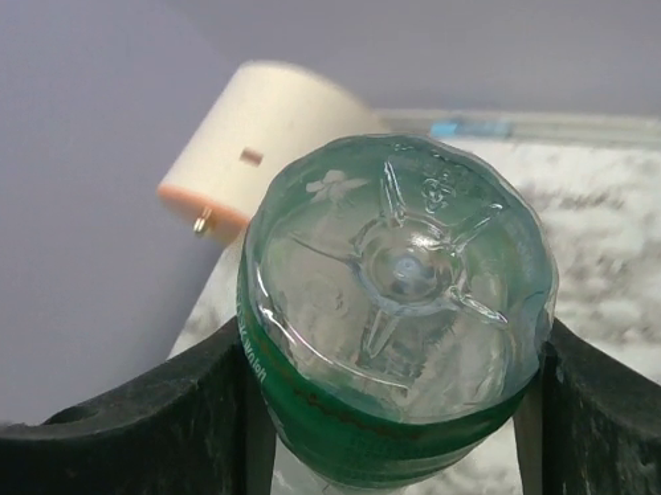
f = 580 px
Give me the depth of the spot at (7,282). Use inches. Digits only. 31
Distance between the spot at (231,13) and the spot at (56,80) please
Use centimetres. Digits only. 24
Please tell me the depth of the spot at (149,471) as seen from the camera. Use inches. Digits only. 3
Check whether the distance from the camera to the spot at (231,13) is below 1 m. Yes.
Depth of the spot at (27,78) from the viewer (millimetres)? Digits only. 759
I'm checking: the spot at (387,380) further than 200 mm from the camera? No.
